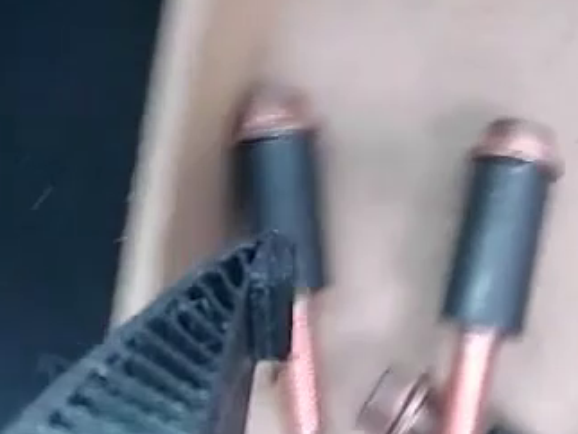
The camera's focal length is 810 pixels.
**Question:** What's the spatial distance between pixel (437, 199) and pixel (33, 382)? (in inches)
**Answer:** 4.4 in

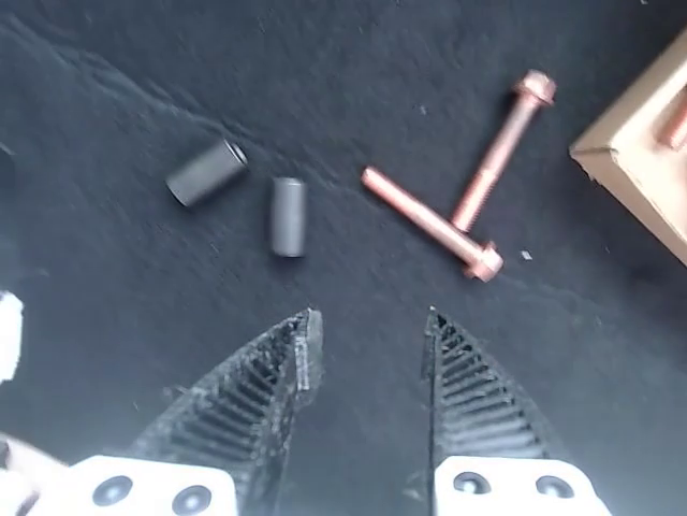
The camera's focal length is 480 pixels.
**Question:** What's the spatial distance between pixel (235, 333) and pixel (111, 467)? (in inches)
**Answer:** 6.8 in

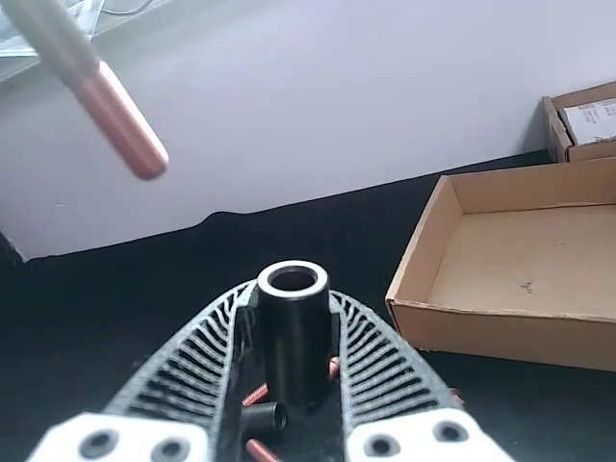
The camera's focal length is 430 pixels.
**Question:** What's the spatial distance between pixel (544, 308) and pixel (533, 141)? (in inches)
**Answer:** 8.8 in

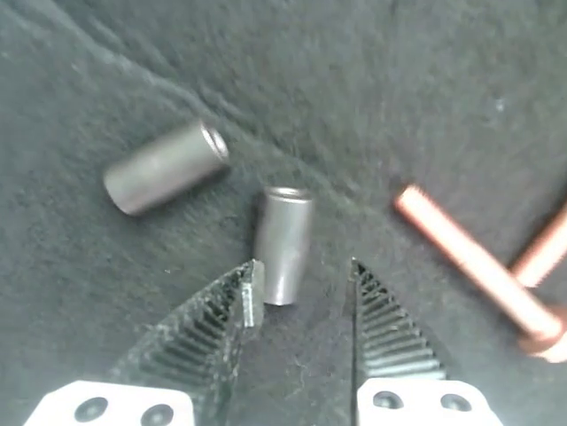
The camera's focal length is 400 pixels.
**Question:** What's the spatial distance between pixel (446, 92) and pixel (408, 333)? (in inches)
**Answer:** 2.9 in

